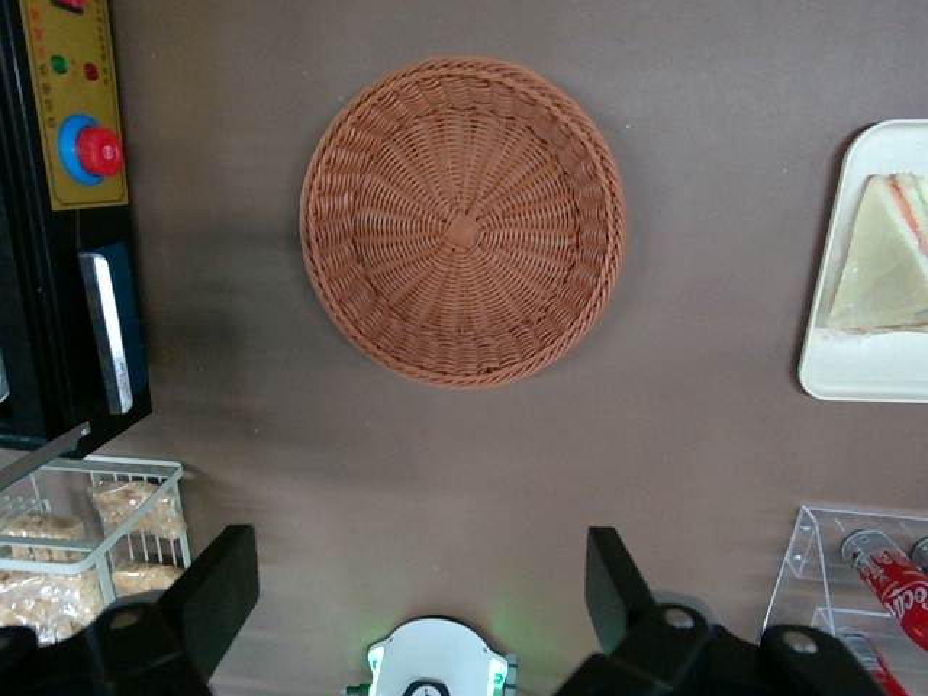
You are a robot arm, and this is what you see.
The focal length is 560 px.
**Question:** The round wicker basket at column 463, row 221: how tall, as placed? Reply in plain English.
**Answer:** It stands 5.9 cm high.

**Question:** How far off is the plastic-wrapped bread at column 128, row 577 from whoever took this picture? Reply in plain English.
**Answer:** Maybe 70.6 cm.

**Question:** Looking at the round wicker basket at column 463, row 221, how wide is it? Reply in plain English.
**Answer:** About 29.1 cm across.

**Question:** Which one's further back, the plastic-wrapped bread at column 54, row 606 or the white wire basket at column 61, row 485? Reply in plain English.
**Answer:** The farther one is the white wire basket.

